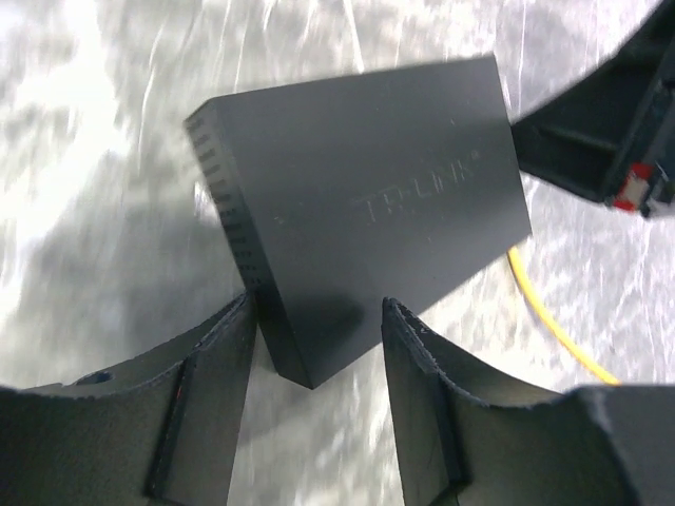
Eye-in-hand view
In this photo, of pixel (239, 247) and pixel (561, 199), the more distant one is pixel (561, 199).
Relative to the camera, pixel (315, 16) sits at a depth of 17 centimeters.
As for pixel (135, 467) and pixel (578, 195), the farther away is pixel (578, 195).
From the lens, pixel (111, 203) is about 13 centimeters away.
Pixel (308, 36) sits 17 centimeters from the camera.
